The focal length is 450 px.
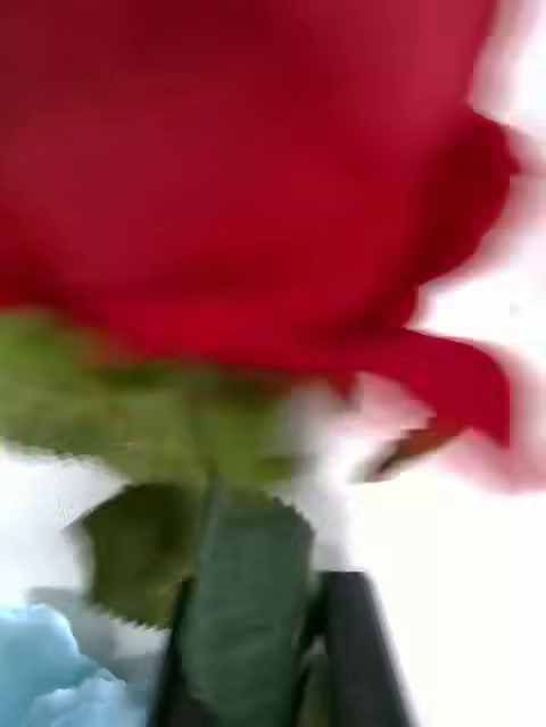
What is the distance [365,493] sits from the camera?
0.10 m

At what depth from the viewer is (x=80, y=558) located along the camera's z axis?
4.09 inches

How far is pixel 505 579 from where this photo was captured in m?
0.10

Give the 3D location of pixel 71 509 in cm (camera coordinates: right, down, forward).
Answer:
(-4.6, 3.4, 10.3)

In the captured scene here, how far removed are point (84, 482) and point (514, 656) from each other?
0.354ft

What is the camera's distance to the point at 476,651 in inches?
4.07

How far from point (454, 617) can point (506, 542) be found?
0.070ft

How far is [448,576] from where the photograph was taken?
102mm

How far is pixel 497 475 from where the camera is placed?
0.328ft

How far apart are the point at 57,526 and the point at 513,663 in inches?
4.39

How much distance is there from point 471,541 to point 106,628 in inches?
3.44

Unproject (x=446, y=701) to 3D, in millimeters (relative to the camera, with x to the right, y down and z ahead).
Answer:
(42, 80, 104)

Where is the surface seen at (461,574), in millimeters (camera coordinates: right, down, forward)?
(45, 48, 102)

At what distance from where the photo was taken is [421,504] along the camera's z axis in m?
0.10

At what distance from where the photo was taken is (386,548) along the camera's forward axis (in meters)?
0.10

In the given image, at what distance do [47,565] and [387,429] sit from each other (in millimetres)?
85

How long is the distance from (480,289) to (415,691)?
9.5 centimetres

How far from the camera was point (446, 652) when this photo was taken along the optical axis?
0.10 metres
